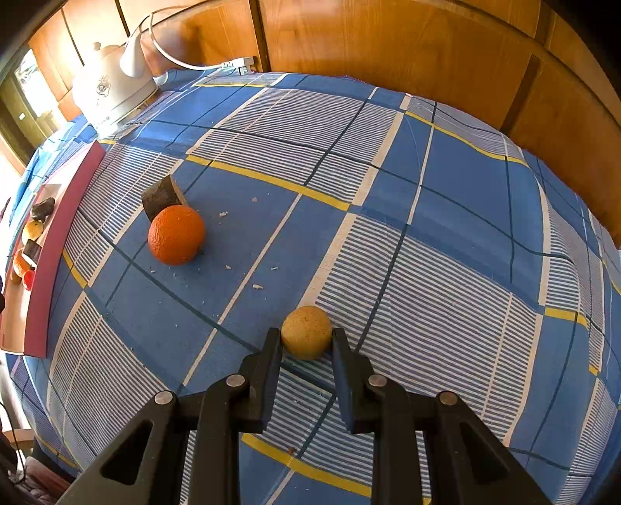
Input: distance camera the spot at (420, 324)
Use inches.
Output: 4.9in, roughly.
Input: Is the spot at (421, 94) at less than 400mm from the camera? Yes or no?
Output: Yes
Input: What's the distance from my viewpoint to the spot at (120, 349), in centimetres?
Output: Depth: 12.5cm.
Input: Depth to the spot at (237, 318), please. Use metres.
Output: Roughly 0.133m from the viewpoint.
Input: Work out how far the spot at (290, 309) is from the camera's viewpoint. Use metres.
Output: 0.134m.
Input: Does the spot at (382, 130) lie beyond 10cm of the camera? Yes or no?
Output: Yes
